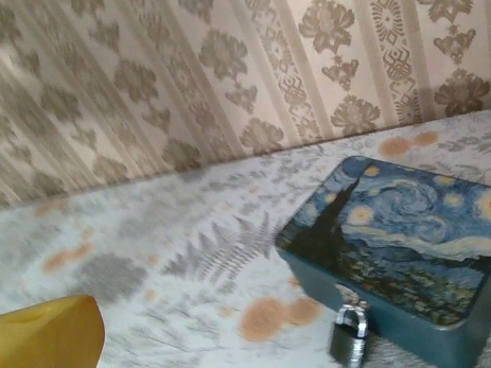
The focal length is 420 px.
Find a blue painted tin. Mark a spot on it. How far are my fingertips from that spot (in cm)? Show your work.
Where the fingertips would meet: at (308, 314), depth: about 9.3 cm
Blue painted tin: at (417, 240), depth: about 31.6 cm
Ahead = object depth - fingertip depth = 31.6 - 9.3 = 22.3 cm
Right of the fingertips: about 8.6 cm
Down from the fingertips: about 2.8 cm
Straight-line distance = sqrt(ahead^2 + right^2 + down^2) = sqrt(22.3^2 + 8.6^2 + 2.8^2) = 24.1 cm
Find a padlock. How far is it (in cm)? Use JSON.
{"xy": [350, 335], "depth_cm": 32.3}
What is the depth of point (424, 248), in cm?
30.8
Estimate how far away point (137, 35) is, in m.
0.537
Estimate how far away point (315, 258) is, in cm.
33.6
